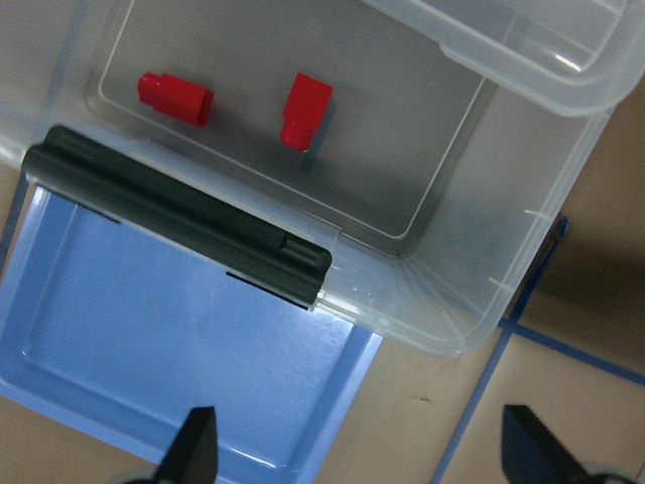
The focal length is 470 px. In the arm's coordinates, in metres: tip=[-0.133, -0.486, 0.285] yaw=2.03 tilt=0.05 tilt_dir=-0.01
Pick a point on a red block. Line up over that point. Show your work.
Red block: at (182, 100)
Spot straight below the gripper: (351, 312)
Gap right in the image ~ -0.133 m
Gap up in the image ~ 0.139 m
Image right, in the arm's axes = (cos(yaw), sin(yaw)) = (cos(2.03), sin(2.03)) = (-0.443, 0.896)
Image up, in the arm's axes = (-sin(yaw), cos(yaw)) = (-0.896, -0.443)
Move = gap right * image right + gap up * image up = -0.133 * (-0.443, 0.896) + 0.139 * (-0.896, -0.443) = (-0.066, -0.181) m
New position = tip + move = (-0.133, -0.486) + (-0.066, -0.181) = (-0.199, -0.667) m
Distance to move = sqrt((-0.066)**2 + (-0.181)**2) = 0.193 m
Lined up before the move (within 0.02 m)? 0.193 >= 0.02, so no
